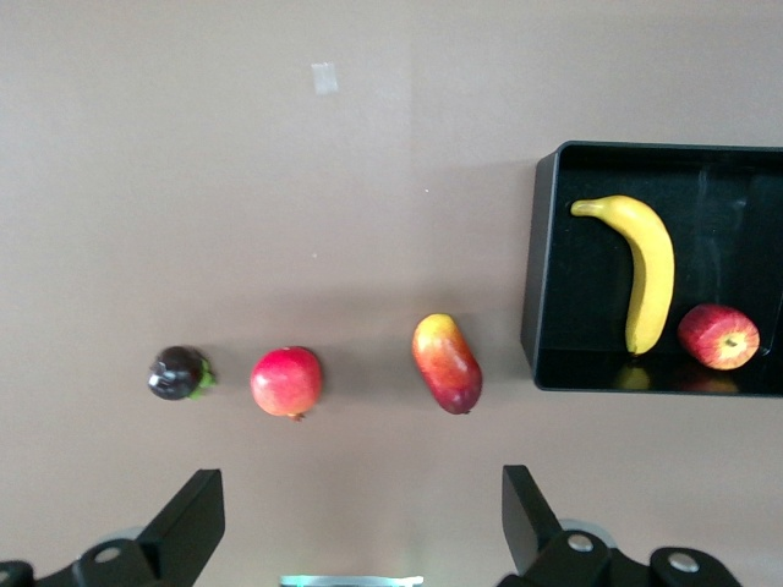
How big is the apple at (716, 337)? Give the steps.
Real span: about 6.8 cm
Endpoints: (696, 358), (742, 312)
Span in pixels = sqrt((742 - 696)^2 + (358 - 312)^2) = 65 px
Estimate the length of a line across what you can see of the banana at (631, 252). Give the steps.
Real span: about 16.1 cm
Endpoints: (608, 195), (662, 327)
Span in pixels = sqrt((662 - 608)^2 + (327 - 195)^2) = 143 px
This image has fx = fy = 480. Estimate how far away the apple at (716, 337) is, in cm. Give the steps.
Depth = focal length * real span / span in pixels = 480 * 6.8 / 65 = 50.2 cm
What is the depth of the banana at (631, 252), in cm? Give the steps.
Depth = focal length * real span / span in pixels = 480 * 16.1 / 143 = 54.0 cm
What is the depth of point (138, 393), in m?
0.59
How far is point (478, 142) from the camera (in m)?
0.51
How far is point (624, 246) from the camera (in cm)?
53.9
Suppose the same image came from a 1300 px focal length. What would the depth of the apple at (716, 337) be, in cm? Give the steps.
Depth = focal length * real span / span in pixels = 1300 * 6.8 / 65 = 136.0 cm
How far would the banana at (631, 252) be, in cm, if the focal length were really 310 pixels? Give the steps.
Depth = focal length * real span / span in pixels = 310 * 16.1 / 143 = 34.9 cm
